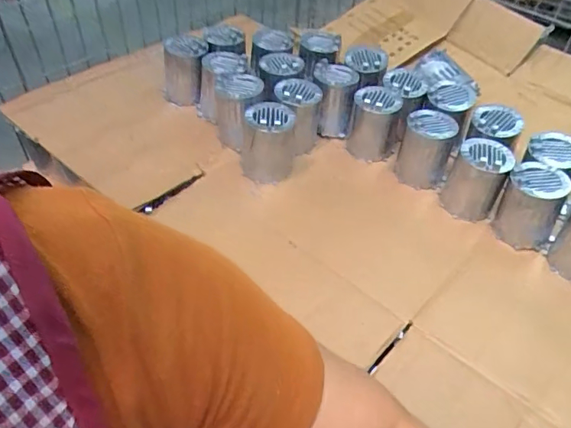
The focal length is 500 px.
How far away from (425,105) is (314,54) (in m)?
0.24

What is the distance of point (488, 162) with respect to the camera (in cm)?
77.8

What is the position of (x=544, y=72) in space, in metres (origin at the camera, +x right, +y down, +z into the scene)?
(0.569, -0.310, 1.095)

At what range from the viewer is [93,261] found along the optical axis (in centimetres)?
21.2

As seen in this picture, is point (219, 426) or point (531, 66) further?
point (531, 66)

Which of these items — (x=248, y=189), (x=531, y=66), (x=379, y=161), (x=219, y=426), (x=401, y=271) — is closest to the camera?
(x=219, y=426)

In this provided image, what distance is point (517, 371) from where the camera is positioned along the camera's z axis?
2.167 feet

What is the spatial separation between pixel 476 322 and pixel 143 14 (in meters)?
0.97

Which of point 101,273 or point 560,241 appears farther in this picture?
point 560,241

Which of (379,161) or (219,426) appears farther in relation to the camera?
(379,161)

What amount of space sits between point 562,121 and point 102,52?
39.89 inches

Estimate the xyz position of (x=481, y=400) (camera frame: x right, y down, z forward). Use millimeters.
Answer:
(249, 238, 634)

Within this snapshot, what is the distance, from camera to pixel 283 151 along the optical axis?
2.824 ft

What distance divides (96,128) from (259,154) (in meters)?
0.35

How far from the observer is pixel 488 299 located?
731mm

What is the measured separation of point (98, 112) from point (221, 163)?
29.3cm

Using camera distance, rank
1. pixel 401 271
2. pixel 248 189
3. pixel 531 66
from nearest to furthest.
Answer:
pixel 401 271 → pixel 248 189 → pixel 531 66

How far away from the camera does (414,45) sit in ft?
4.22

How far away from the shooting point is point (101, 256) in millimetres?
215

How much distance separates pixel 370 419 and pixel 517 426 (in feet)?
1.27

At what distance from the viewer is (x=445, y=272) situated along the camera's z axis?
2.491ft

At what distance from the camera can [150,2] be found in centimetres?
115.2

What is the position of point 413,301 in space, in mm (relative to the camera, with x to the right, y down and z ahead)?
(184, 126, 716)
